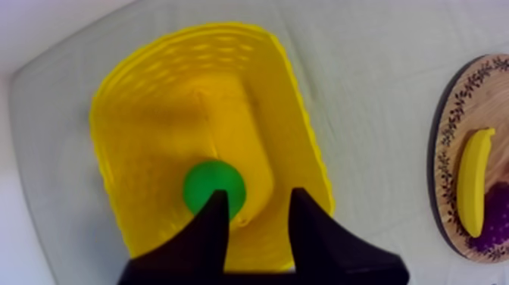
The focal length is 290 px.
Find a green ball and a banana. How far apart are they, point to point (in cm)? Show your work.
Green ball: at (213, 175), depth ≈ 28.0 cm
Banana: at (469, 190), depth ≈ 29.7 cm
Offset in the image plane ≈ 31.6 cm
Depth offset = 29.7 - 28.0 = 1.7 cm
Total distance = √(offset in the image plane² + depth offset²) = √(31.6² + 1.7²) = 31.6 cm
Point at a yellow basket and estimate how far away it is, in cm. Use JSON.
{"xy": [197, 102], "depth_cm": 32.7}
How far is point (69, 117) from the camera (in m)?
0.36
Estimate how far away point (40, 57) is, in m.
0.36
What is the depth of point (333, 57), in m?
0.34
